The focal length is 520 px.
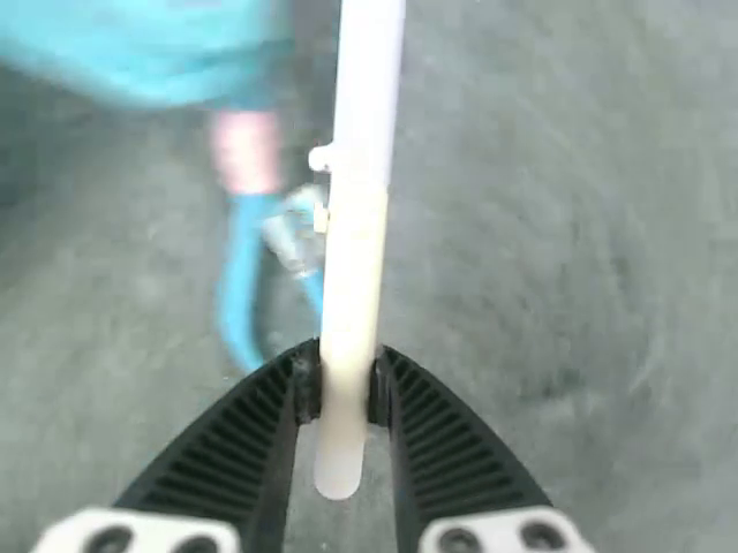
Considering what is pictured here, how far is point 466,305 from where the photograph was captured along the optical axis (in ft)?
0.750

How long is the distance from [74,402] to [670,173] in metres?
0.273

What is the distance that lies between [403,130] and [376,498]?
6.21 inches

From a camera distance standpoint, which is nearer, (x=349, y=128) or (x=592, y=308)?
(x=349, y=128)

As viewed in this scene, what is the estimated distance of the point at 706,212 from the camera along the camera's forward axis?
241 millimetres

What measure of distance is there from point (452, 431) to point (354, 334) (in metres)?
0.034

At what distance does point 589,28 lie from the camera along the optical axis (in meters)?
0.228

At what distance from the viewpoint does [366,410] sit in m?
0.129

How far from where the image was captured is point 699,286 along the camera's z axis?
243 millimetres

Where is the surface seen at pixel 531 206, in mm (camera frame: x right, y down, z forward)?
(66, -31, 230)

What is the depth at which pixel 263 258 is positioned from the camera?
0.702 ft

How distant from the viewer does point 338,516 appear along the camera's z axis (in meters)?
0.224

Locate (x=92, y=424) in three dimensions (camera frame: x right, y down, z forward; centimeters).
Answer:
(-11.5, 5.9, 20.8)

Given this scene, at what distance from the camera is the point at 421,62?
0.715ft

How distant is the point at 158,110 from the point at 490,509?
0.627 feet

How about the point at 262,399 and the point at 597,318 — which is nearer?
the point at 262,399

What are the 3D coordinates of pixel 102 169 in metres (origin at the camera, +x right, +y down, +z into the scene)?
(-0.108, -0.042, 0.203)

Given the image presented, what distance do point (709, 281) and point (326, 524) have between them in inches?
8.10

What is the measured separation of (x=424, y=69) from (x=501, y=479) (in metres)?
0.179

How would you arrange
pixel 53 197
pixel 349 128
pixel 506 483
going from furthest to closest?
1. pixel 53 197
2. pixel 349 128
3. pixel 506 483

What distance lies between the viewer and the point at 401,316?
0.736 feet

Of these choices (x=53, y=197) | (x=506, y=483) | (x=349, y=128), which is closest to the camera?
(x=506, y=483)

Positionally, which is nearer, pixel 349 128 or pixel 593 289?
pixel 349 128
